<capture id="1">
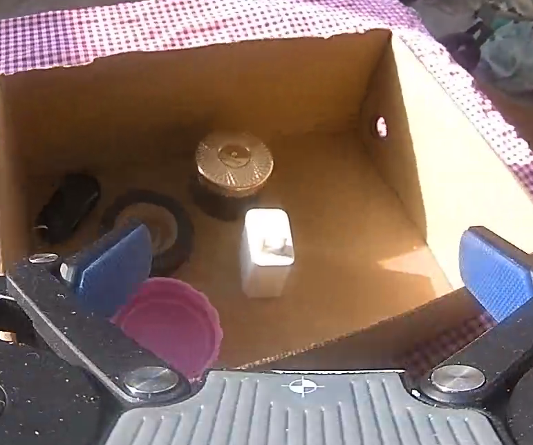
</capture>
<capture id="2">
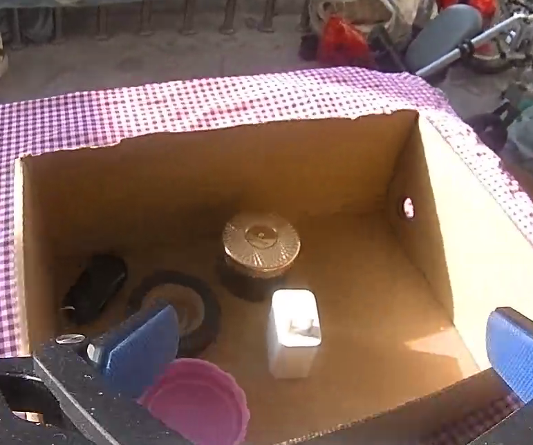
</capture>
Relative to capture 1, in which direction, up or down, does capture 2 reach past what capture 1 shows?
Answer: up
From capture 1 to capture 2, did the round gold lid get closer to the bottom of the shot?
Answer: yes
